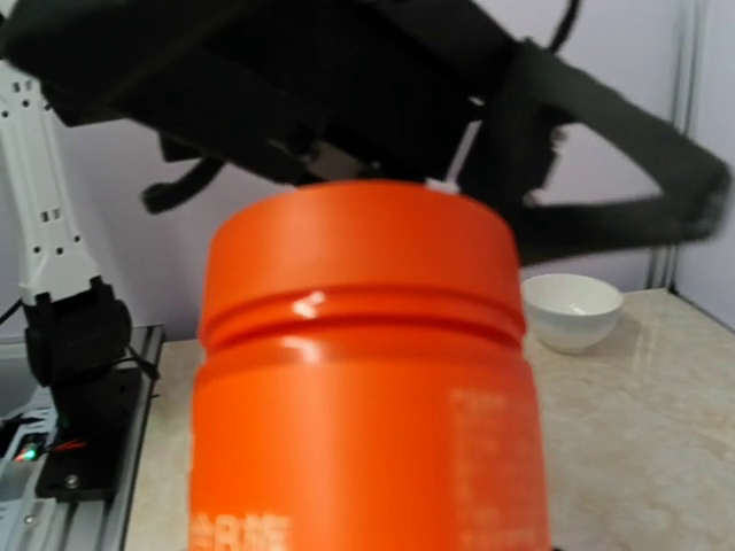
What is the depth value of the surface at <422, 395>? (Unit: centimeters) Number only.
6.6
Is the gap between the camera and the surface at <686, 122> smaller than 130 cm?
Yes
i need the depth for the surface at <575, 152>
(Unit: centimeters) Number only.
77.4
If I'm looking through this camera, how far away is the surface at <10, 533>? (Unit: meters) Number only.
0.393
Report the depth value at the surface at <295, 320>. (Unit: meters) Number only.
0.071
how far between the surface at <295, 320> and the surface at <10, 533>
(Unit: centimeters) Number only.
46.0
